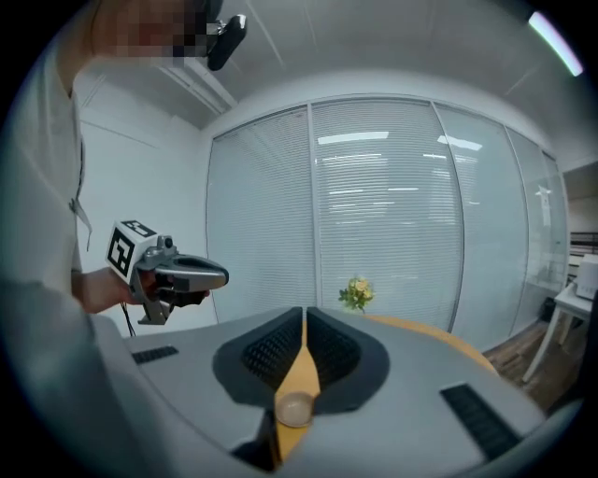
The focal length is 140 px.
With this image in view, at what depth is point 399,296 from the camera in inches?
32.38

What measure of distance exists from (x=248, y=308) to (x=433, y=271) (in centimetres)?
148.5

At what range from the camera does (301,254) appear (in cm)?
98.6

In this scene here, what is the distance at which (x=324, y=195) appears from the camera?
93.8 centimetres

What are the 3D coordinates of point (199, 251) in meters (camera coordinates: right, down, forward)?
(-1.051, 0.139, 1.217)

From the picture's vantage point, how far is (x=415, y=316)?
788mm

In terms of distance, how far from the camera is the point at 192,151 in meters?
1.219

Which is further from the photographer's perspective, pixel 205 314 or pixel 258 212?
pixel 205 314

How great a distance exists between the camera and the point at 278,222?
102.4 centimetres

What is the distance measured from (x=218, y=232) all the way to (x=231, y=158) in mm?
717

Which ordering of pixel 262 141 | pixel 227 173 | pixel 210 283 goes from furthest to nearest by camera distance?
pixel 227 173 → pixel 262 141 → pixel 210 283

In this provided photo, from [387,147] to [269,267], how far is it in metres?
1.239

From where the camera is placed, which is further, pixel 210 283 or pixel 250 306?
pixel 250 306

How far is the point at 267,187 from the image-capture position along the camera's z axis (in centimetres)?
104.2

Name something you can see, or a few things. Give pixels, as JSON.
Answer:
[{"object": "bowl", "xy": [295, 409]}]

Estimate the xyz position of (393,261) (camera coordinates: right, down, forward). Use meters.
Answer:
(0.590, 0.160, 0.833)

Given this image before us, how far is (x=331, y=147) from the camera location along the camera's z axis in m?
0.913

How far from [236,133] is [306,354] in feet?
5.853
